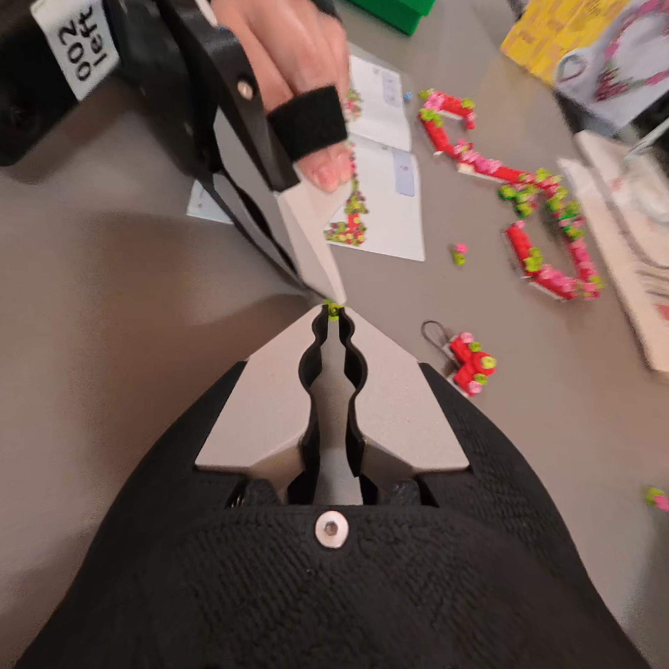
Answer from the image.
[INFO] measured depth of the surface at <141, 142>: 0.18 metres
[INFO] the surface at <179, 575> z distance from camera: 0.04 metres
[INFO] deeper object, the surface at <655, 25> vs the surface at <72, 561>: the surface at <655, 25>
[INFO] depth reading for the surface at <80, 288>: 0.14 metres
